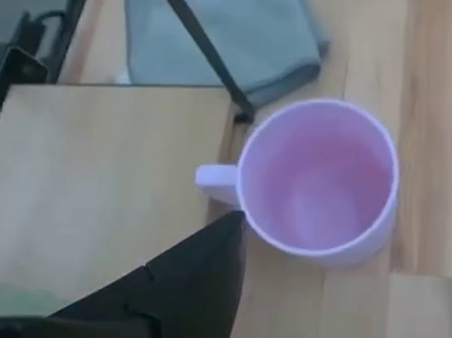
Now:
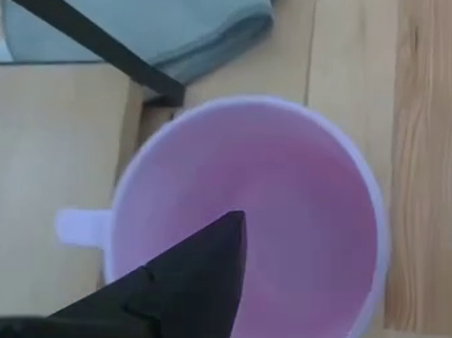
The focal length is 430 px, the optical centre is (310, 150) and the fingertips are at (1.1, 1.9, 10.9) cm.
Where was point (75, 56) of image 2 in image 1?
[183, 81]
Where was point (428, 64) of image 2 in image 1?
[423, 104]
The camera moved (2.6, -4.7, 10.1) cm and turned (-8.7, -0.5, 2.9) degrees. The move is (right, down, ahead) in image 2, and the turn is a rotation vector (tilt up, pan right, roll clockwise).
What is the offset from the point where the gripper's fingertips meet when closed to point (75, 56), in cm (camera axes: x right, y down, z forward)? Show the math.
Same point in image 1: (183, 81)
Lens distortion: small
With the camera's turn undone = (183, 81) rotated by (8.7, 0.5, -2.9) degrees = (177, 19)
Shift in x = 177 - 75 = 102 px
Pixels from centre = 177 - 310 = -133 px
Depth = (focal length * move right - pixels from centre * move ahead) / shift = (430 * 2.6 - (-133) * 10.1) / 102 = (1118 - (-1343.3)) / 102 = 2461.3 / 102 = 24.1 cm
Right of the camera ~ -13.3 cm
Down from the camera ~ -5.4 cm
From the fingertips = (right, down, depth) - fingertips = (-13.3, -5.4, 24.1) - (1.1, 1.9, 10.9) = (-14.4, -7.3, 13.2) cm
Between the fingers? no
